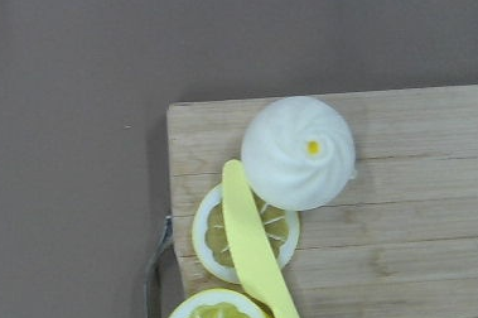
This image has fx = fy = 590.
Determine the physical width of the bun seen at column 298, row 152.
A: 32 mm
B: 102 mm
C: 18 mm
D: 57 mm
D

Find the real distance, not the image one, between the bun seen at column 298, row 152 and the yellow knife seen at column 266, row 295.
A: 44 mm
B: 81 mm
B

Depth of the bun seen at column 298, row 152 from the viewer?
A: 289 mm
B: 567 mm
A

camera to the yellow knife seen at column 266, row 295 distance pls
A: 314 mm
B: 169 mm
A

